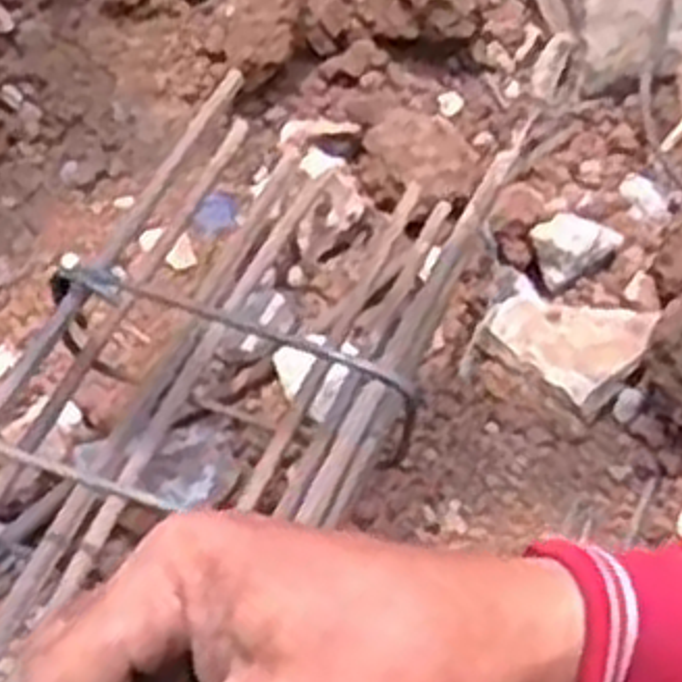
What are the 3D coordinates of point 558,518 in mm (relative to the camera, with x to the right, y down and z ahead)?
(157, 128, 1034)

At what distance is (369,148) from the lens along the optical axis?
1186 mm

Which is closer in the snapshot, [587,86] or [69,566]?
[69,566]

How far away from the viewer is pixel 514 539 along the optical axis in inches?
40.50

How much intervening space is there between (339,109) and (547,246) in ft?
0.708

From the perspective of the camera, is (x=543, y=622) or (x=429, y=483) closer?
(x=543, y=622)

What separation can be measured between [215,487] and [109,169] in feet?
1.108

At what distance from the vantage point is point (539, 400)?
107.6cm

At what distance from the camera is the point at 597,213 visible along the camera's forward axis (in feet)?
3.856

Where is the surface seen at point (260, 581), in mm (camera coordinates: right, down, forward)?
(-18, 55, 328)

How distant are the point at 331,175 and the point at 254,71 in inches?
5.07

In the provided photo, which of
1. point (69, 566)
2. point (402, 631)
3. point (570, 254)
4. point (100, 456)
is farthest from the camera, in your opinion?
point (570, 254)

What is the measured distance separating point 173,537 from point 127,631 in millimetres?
24

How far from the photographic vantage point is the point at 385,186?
116.5 centimetres

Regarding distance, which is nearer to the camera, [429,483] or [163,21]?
[429,483]

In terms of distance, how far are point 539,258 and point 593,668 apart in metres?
0.823

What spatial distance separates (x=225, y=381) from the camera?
1.088 meters

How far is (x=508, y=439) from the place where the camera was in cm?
106.6

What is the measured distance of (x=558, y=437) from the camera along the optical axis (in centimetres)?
106.0

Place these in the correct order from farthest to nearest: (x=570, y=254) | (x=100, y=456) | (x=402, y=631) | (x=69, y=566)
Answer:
1. (x=570, y=254)
2. (x=100, y=456)
3. (x=69, y=566)
4. (x=402, y=631)

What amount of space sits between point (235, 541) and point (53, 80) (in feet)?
3.072

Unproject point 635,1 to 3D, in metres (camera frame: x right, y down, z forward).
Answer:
(0.243, -0.279, 1.202)

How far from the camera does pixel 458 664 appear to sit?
1.070 ft
